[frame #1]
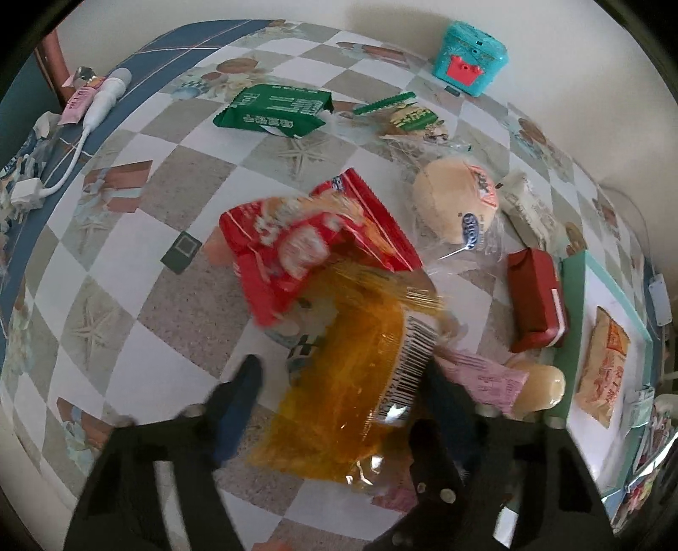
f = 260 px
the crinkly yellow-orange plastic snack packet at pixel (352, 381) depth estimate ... 0.093 meters
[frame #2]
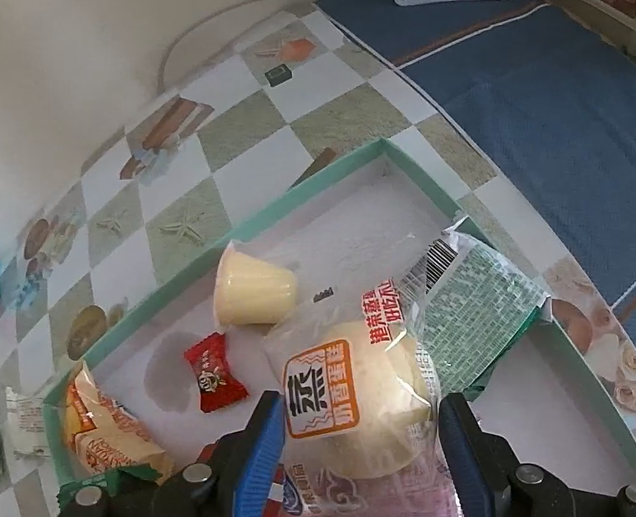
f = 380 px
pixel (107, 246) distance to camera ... 0.287 meters
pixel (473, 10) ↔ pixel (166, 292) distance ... 0.344 meters
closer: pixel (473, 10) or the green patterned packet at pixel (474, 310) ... the green patterned packet at pixel (474, 310)
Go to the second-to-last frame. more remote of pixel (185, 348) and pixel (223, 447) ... pixel (185, 348)
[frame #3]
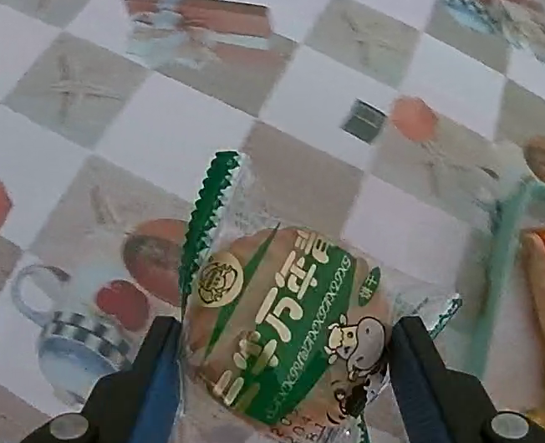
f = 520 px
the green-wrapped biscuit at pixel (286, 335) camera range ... 0.108 meters
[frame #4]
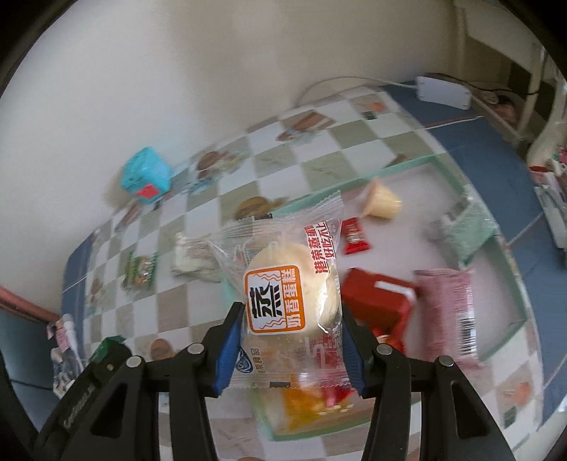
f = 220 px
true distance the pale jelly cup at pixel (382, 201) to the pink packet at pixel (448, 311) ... 0.126 meters
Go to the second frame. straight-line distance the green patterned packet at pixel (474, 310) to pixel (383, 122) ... 0.155 meters
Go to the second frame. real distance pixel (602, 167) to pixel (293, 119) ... 0.214 meters
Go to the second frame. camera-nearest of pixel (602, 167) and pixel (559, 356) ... pixel (559, 356)
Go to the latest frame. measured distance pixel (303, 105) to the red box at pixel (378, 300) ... 0.381 meters
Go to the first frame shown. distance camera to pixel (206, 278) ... 0.138 meters
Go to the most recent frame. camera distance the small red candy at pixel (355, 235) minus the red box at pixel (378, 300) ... 0.054 meters
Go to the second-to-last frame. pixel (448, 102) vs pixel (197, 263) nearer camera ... pixel (197, 263)
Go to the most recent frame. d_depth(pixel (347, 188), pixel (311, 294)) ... 0.148 meters
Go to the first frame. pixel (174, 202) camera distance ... 0.146 meters
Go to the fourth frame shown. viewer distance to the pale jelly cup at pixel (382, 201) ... 0.207 meters
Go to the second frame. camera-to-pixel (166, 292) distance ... 0.213 meters
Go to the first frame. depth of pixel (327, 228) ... 0.116 meters
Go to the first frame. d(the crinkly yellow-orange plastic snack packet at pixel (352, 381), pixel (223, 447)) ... 0.052 meters
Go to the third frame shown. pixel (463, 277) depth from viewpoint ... 0.261 meters
